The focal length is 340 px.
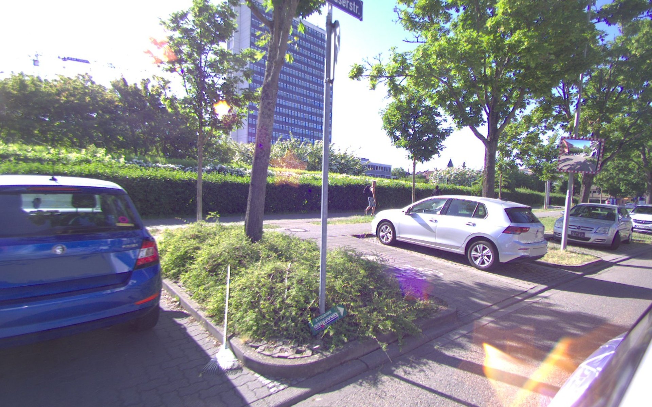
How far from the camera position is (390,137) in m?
17.0

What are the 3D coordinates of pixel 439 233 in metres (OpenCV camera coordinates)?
(2.72, 0.76, 7.80)

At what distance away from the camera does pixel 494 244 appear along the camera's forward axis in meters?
6.85

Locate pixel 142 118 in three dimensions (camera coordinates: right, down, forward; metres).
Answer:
(-12.46, -5.42, 23.40)

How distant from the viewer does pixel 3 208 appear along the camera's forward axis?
105 inches

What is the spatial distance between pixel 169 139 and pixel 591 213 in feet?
85.5

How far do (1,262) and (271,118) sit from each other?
3376 mm

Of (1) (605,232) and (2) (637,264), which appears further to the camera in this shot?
(1) (605,232)

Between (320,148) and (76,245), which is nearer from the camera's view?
(76,245)

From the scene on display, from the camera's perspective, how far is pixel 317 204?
16811 mm

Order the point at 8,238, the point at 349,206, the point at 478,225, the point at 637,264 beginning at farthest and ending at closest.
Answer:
the point at 349,206
the point at 637,264
the point at 478,225
the point at 8,238

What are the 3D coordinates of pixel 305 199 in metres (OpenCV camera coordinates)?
(-0.77, 0.02, 16.37)

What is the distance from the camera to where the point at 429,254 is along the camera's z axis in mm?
8178

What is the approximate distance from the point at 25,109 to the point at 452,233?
2374 centimetres

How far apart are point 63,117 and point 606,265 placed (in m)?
26.4

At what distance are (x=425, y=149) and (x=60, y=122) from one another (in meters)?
20.9

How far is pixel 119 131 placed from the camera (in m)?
24.1

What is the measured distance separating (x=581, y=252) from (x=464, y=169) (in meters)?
57.2

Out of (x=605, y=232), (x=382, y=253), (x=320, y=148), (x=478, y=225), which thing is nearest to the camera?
(x=478, y=225)

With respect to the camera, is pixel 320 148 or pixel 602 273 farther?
pixel 320 148

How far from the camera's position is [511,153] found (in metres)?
22.2

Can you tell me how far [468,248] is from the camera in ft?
24.1

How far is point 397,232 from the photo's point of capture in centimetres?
875
